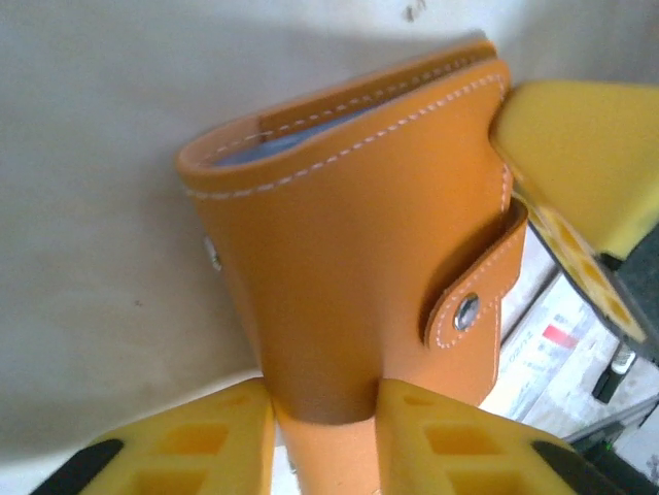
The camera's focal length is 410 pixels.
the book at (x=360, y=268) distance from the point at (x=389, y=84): 3.7 centimetres
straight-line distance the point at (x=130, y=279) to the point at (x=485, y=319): 8.9 centimetres
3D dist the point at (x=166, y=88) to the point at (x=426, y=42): 5.4 centimetres
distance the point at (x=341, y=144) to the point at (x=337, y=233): 1.5 centimetres
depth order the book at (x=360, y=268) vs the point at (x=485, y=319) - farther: The point at (x=485, y=319)
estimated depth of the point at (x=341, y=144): 6.5 centimetres
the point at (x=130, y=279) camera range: 7.4 centimetres
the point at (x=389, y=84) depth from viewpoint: 7.9 centimetres
